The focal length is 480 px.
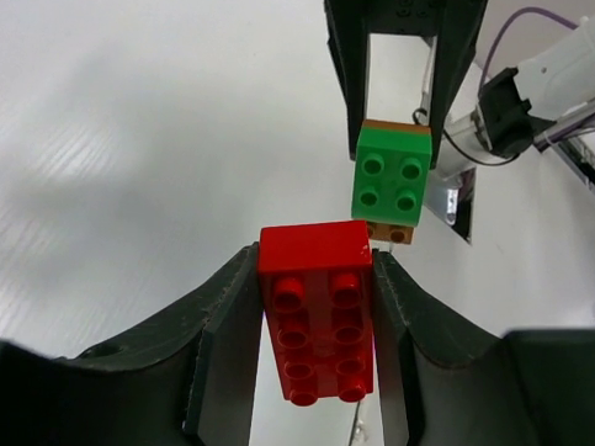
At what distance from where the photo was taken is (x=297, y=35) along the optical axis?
569 mm

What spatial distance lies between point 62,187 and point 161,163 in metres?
0.079

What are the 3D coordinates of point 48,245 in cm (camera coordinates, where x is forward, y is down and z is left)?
(33.1, 1.4, 16.2)

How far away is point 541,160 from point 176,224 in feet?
2.508

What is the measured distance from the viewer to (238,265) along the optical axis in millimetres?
132

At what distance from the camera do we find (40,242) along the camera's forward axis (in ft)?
1.079

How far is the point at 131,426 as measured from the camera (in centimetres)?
5.6

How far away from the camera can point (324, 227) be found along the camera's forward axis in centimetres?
14.3

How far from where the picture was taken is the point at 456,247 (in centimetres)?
61.1

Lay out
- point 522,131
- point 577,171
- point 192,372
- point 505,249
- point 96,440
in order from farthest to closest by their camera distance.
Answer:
point 577,171
point 505,249
point 522,131
point 192,372
point 96,440

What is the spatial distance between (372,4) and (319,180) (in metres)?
0.275

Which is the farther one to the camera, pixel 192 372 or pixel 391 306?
pixel 391 306

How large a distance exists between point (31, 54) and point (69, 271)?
0.167m

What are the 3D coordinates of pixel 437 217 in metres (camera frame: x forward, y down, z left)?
(0.608, -0.007, -0.181)

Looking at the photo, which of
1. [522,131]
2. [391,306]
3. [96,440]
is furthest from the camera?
[522,131]

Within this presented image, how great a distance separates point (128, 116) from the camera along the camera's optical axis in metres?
0.399

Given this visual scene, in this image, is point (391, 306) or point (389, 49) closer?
point (391, 306)

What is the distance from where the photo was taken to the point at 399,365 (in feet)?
0.266

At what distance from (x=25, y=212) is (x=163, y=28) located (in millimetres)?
218

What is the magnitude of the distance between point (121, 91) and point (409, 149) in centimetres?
28.9

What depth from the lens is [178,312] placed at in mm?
98

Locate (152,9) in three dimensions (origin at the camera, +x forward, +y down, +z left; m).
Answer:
(0.451, -0.199, 0.135)

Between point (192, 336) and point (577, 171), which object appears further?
point (577, 171)
